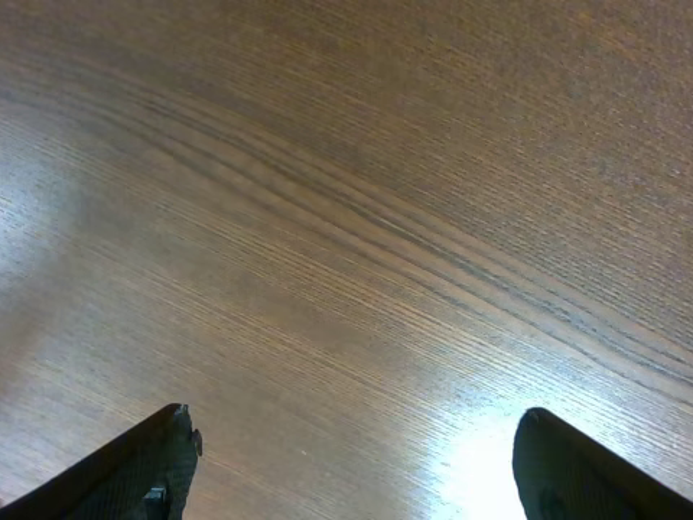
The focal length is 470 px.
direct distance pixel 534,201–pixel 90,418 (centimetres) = 31.1
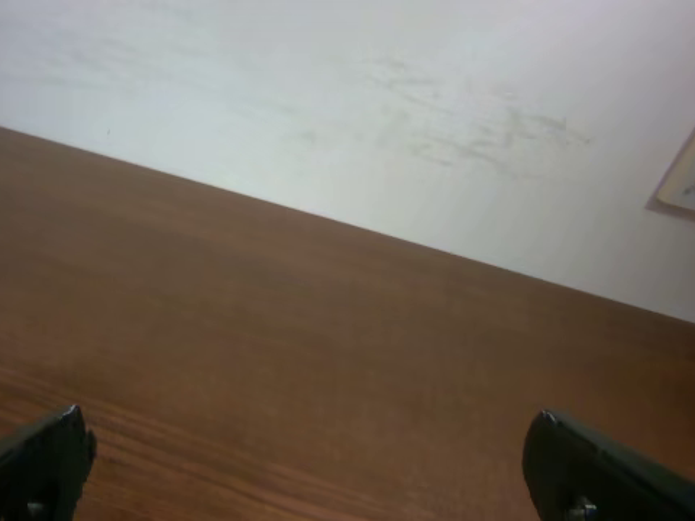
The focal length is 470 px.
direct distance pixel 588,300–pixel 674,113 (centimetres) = 23.8
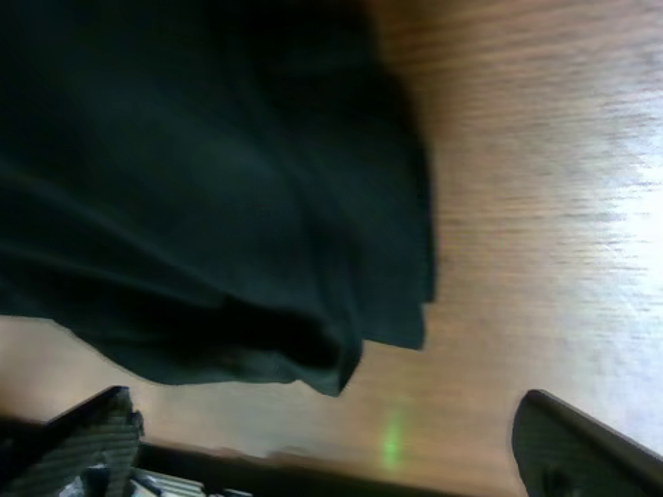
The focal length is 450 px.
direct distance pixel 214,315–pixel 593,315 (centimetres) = 12.6
